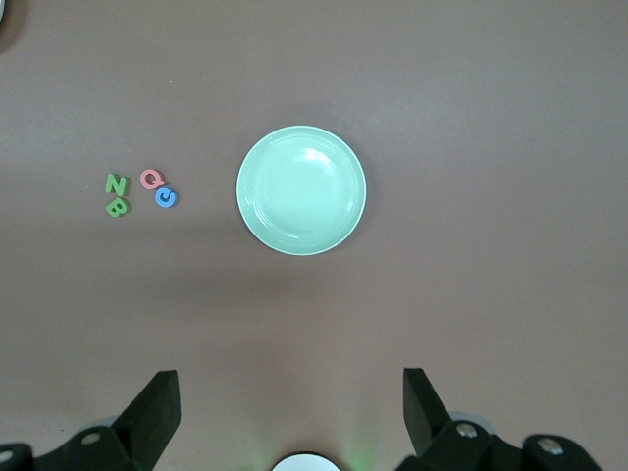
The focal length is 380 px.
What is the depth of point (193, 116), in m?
0.589
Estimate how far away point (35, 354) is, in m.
0.673
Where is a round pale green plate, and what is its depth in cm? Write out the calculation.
Location: (301, 183)
Opposite edges: (236, 190), (365, 190)
Apparent span = 365 - 236 = 129 px
Real span ≈ 19.7 cm
Depth = focal length · real span / apparent span = 380 · 19.7 / 129 = 58.0 cm
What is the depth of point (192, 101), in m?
0.585
